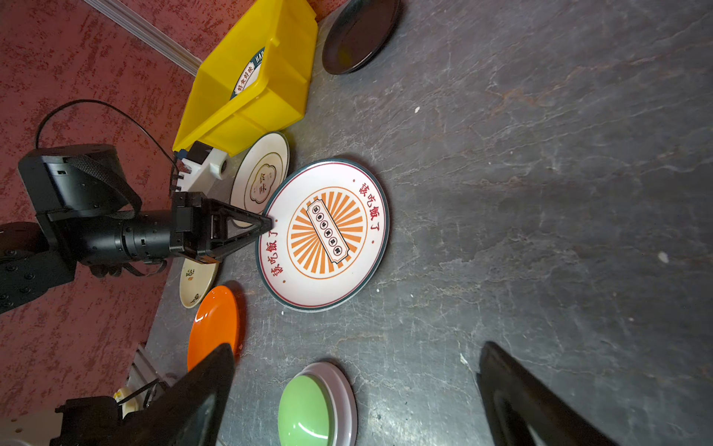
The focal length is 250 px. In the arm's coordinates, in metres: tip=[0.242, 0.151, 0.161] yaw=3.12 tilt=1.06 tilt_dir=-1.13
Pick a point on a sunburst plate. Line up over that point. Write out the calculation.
Sunburst plate: at (328, 231)
Where the gripper would land: (465, 348)
Offset right in the picture: about -0.139 m
Offset up in the picture: about 0.122 m
Picture right, in the arm's axes = (cos(yaw), sin(yaw)) = (cos(3.12), sin(3.12)) = (-1.000, 0.022)
Picture up, in the arm's axes = (-sin(yaw), cos(yaw)) = (-0.022, -1.000)
Move = offset right * picture right + offset up * picture up = -0.139 * (-1.000, 0.022) + 0.122 * (-0.022, -1.000) = (0.136, -0.125) m
Goal = tip + move = (0.242, 0.151) + (0.136, -0.125) = (0.378, 0.026) m
Length of the move = sqrt(0.136^2 + (-0.125)^2) = 0.185 m
Lined up before the move (within 0.02 m)? 0.185 >= 0.02, so no
